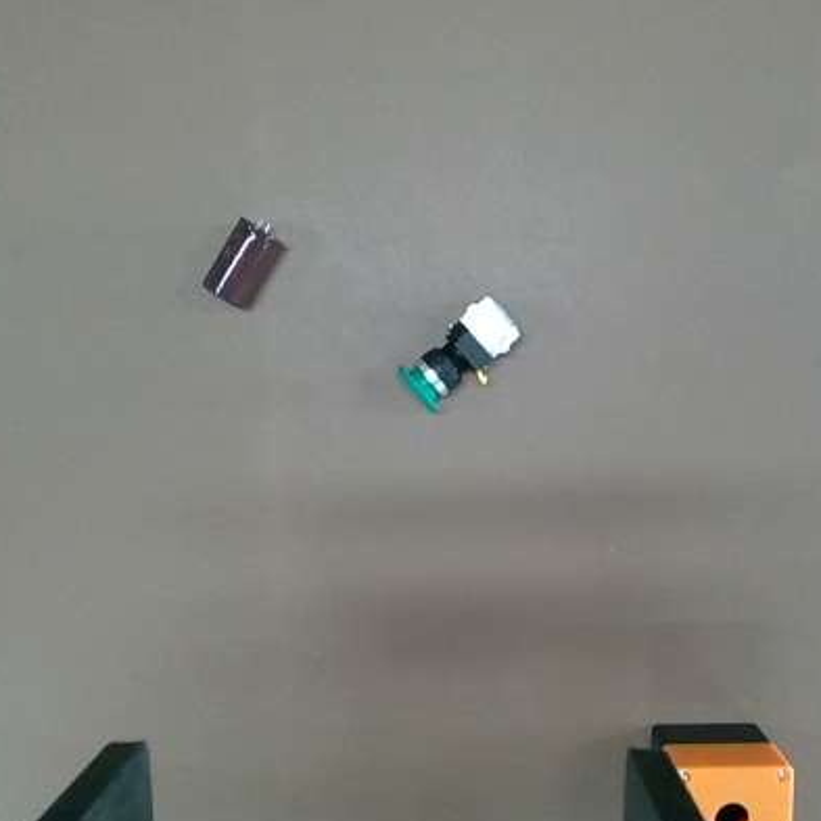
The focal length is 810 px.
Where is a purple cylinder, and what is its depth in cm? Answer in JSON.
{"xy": [245, 262], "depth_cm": 51.3}
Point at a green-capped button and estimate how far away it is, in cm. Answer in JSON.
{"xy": [454, 358], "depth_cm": 51.9}
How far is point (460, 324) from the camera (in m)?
0.516
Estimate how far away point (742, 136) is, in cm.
51.7
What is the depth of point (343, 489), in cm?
55.5
